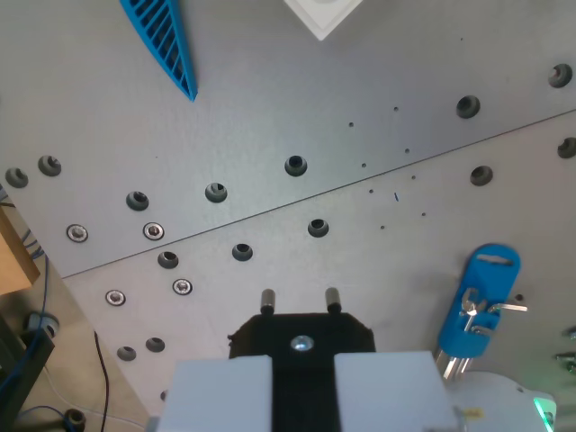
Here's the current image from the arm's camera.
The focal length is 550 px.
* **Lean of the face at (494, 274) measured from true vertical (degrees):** 81°
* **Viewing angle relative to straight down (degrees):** 26°
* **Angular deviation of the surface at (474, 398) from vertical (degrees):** 25°
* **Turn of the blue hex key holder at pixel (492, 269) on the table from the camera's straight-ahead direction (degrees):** 21°
